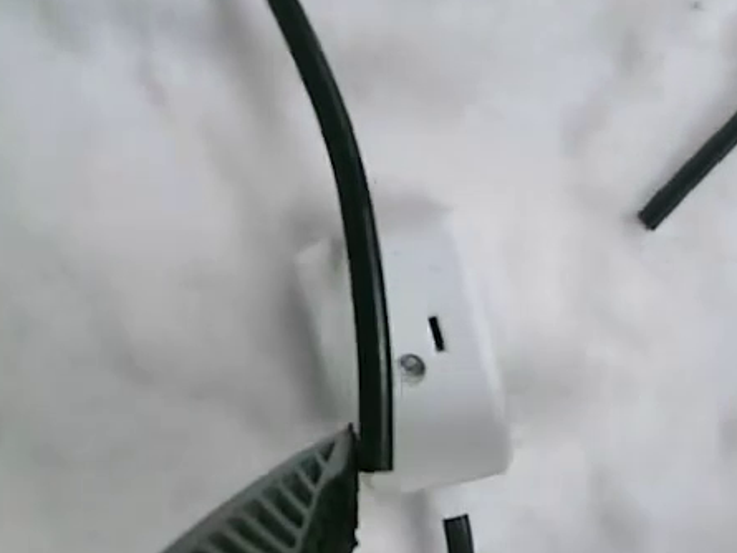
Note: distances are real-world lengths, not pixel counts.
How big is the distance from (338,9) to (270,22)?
1.3cm

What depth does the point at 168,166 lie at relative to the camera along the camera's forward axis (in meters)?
0.148

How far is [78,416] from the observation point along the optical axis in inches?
6.33

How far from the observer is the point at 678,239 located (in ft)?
0.463

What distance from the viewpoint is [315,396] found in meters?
0.155

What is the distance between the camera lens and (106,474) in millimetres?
163

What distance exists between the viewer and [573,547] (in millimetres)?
156

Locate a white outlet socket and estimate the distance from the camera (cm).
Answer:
(426, 356), 14.3 cm

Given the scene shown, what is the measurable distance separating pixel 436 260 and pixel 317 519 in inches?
2.21

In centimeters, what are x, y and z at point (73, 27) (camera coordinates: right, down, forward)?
(-5.4, -4.6, 14.4)

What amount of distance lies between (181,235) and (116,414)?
42 mm

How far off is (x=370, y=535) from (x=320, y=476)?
0.056m

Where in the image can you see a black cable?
[343,168]

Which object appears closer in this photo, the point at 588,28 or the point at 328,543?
the point at 328,543

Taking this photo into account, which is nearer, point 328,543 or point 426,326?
point 328,543

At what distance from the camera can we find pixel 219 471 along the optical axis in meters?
0.160

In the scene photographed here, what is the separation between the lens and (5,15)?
0.145 metres

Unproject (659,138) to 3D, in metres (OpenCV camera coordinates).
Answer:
(0.054, -0.025, 0.138)
